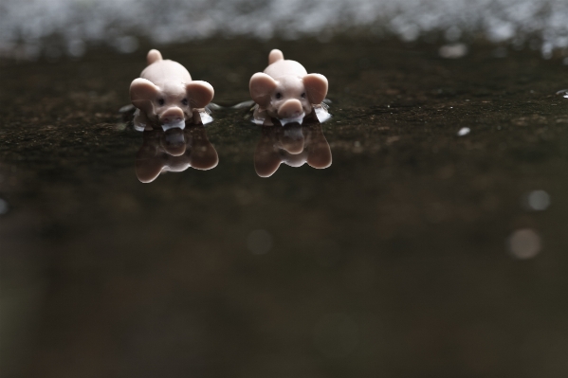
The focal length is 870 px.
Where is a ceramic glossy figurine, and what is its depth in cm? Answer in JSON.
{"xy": [167, 95], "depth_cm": 17.1}
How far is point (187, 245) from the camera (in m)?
0.134
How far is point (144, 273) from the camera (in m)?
0.129
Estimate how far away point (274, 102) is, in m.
0.171
